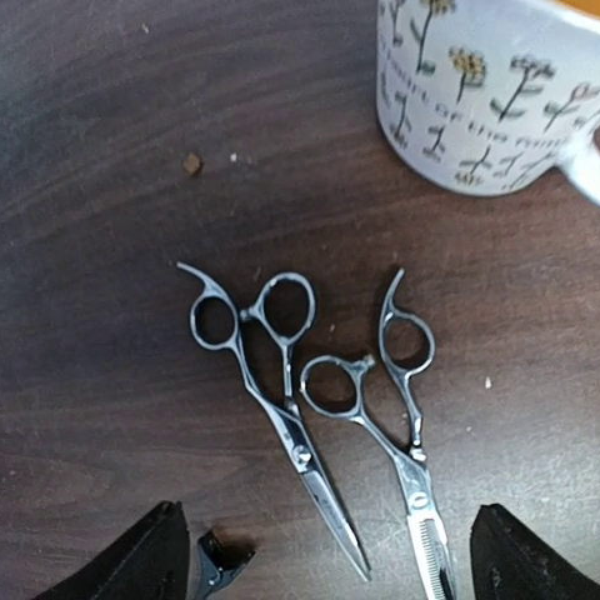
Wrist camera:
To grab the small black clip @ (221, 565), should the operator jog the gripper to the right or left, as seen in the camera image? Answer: Left
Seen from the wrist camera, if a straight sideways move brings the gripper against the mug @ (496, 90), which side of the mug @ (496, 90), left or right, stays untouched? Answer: Right
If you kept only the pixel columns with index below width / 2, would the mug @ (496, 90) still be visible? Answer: No
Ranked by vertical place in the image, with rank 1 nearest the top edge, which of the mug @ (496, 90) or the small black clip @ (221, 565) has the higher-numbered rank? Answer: The small black clip
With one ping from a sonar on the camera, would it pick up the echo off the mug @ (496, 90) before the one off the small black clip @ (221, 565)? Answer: Yes
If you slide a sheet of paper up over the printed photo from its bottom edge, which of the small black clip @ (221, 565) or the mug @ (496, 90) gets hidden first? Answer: The small black clip
